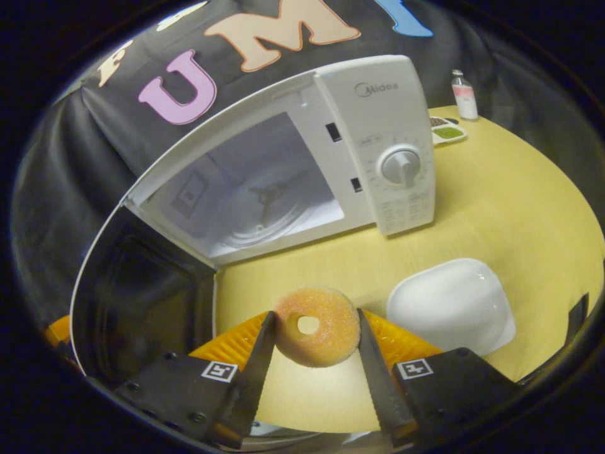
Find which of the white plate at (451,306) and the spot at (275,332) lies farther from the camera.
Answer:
The white plate at (451,306) lies farther out.
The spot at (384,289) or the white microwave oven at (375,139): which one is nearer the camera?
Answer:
The white microwave oven at (375,139) is the nearer one.
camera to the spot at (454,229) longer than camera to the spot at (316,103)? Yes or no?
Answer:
yes
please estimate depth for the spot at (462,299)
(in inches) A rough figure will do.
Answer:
The camera is 7 inches from the spot at (462,299).
